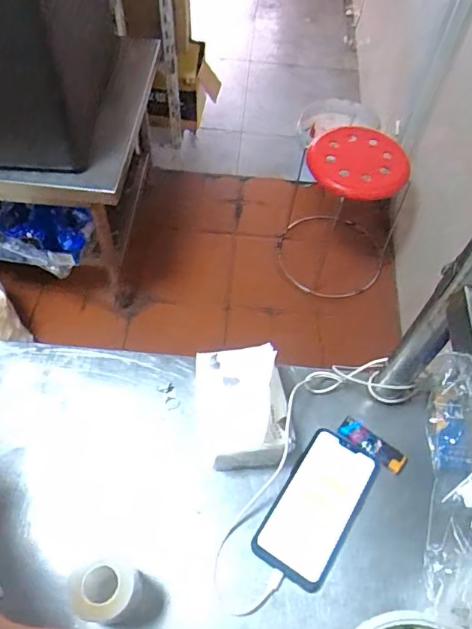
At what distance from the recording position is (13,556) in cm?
51.8

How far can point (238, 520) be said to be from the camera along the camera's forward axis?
0.537 metres

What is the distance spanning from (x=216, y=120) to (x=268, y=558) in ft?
8.250

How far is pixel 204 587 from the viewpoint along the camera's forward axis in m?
0.506

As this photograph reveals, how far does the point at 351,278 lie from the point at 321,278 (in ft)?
0.337

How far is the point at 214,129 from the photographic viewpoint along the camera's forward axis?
2.698m

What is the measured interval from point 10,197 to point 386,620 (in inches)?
45.00

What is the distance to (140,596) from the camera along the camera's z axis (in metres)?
0.500

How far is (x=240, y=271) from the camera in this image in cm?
180.4

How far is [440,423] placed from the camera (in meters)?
0.316

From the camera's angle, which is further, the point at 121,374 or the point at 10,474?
the point at 121,374

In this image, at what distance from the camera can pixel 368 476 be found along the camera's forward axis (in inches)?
22.32

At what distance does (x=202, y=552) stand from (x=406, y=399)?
29.2 cm

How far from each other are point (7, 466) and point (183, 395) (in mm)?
209

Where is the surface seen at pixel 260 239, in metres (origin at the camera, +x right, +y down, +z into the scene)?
(0.089, -0.273, 1.879)

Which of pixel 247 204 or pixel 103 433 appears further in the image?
pixel 247 204

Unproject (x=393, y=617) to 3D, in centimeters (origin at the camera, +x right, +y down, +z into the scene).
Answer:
(13.8, 26.4, 44.7)

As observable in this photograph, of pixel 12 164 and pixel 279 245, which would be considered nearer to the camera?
pixel 12 164

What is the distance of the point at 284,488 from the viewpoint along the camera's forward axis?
55.8 centimetres

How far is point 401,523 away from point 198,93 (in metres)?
1.945

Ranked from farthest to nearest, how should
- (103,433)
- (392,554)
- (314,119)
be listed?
(314,119)
(103,433)
(392,554)

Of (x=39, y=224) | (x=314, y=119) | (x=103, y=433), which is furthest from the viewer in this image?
(x=314, y=119)

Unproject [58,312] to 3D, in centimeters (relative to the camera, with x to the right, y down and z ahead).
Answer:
(-58.8, -0.6, 169.5)
